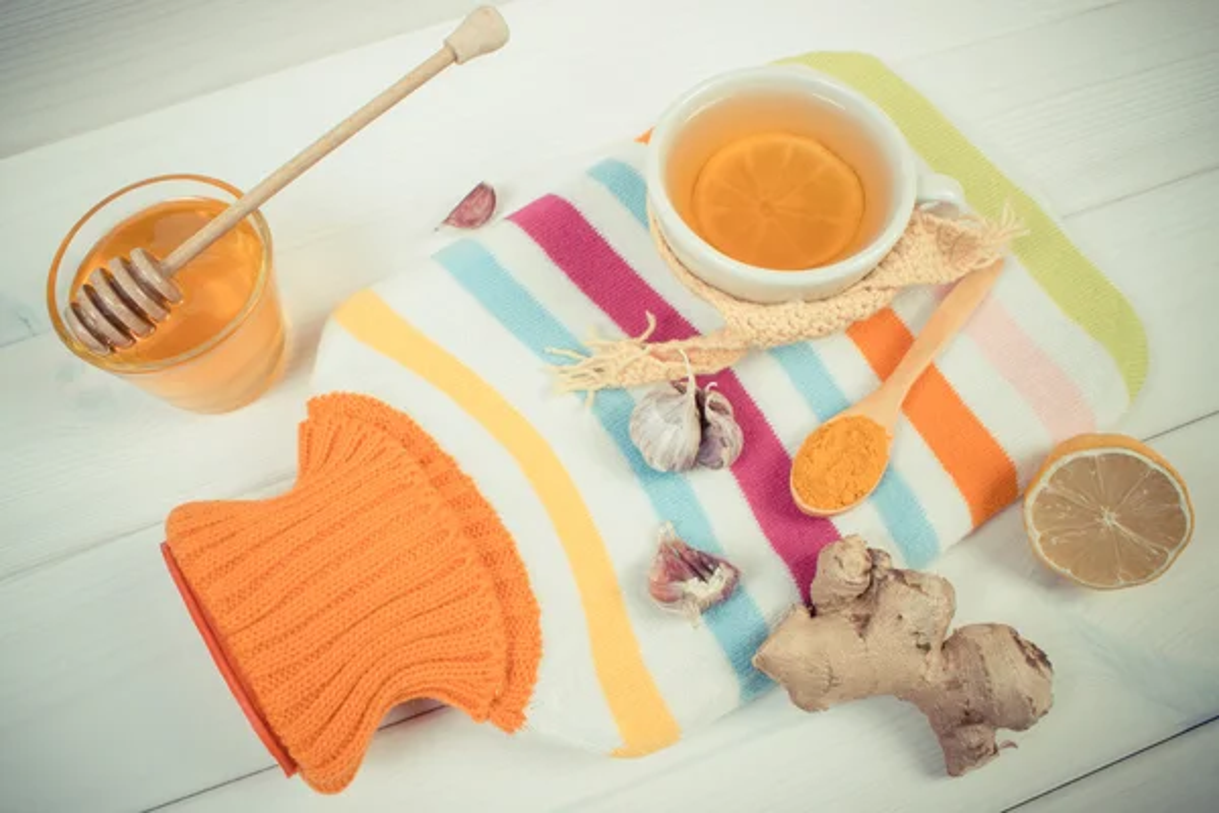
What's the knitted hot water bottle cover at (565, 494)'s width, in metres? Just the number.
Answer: 0.18
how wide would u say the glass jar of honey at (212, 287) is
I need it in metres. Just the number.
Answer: 0.07
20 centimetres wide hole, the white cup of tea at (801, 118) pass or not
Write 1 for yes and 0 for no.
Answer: 1
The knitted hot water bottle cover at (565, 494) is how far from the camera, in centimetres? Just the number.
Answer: 41
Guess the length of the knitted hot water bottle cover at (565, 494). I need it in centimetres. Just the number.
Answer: 33
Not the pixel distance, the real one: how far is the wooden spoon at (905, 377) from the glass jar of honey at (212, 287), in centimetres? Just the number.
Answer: 24
